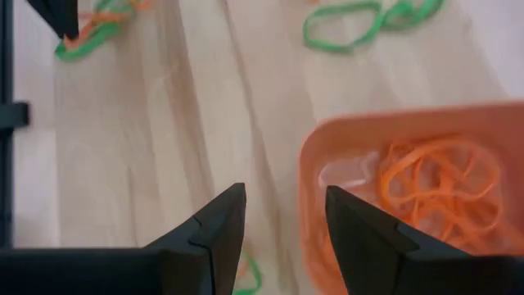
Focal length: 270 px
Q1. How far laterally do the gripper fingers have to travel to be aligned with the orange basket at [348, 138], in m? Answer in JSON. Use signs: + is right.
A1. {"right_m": 0.047}

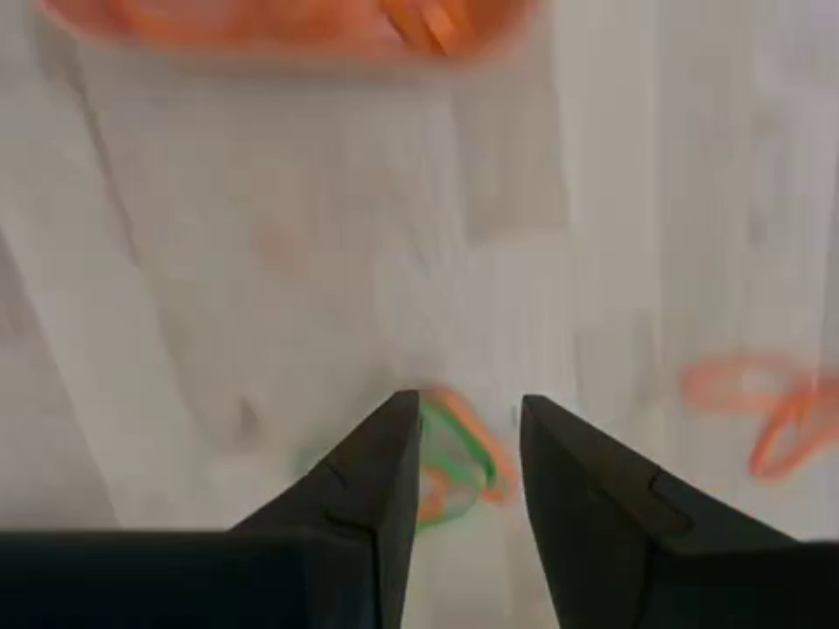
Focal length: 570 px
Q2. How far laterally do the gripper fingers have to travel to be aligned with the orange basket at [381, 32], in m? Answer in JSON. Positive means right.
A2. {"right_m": -0.026}

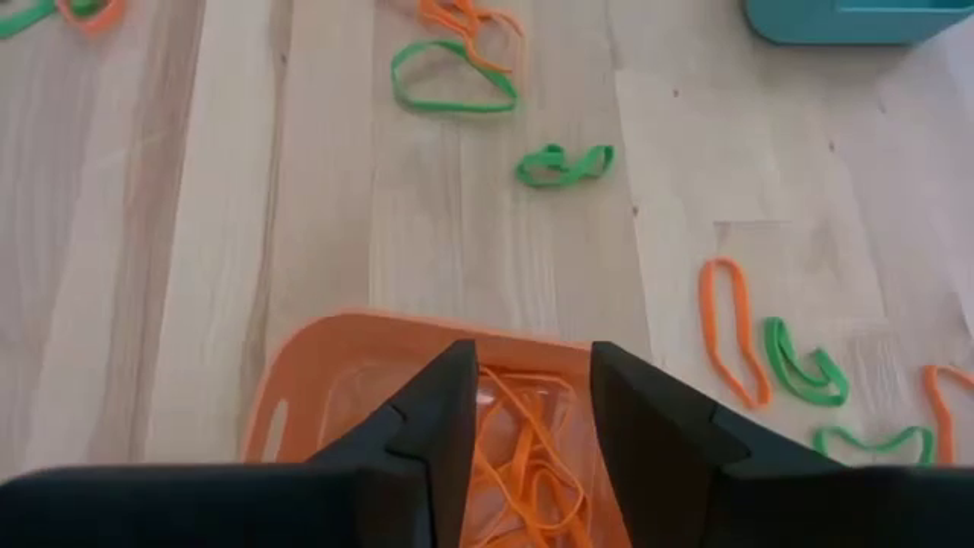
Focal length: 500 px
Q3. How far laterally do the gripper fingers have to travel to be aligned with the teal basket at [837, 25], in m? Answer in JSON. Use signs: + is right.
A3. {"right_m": 0.196}

